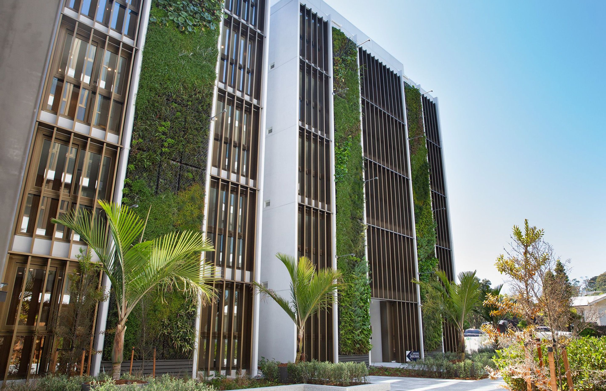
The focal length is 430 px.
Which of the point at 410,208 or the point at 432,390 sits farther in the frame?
the point at 410,208

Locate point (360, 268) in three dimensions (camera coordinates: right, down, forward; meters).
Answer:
(2.73, 3.50, 20.61)

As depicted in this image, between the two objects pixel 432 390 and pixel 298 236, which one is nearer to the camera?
pixel 432 390

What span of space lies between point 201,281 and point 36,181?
6.53m

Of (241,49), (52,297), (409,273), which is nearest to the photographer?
(52,297)

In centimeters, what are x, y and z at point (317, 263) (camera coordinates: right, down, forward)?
(63, 303, 1911)

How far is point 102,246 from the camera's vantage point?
29.0 feet

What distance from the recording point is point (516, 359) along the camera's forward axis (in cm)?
817

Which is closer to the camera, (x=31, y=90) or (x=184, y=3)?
(x=31, y=90)

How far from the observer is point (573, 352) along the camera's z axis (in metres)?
8.82

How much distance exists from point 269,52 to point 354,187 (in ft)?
28.0

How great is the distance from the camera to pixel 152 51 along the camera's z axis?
49.8 ft

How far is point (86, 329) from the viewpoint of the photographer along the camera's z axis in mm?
11047

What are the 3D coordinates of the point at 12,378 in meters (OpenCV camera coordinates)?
(-7.16, 4.49, 10.62)

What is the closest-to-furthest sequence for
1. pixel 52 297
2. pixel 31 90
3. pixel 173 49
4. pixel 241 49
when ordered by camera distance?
pixel 31 90, pixel 52 297, pixel 173 49, pixel 241 49

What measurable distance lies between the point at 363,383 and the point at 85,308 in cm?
772

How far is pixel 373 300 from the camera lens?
23.9 meters

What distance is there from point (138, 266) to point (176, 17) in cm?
1101

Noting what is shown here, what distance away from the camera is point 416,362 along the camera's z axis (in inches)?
698

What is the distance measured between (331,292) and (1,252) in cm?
1246

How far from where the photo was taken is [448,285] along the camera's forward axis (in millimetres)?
18062

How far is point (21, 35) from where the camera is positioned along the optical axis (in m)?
2.29

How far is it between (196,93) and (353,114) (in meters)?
9.66
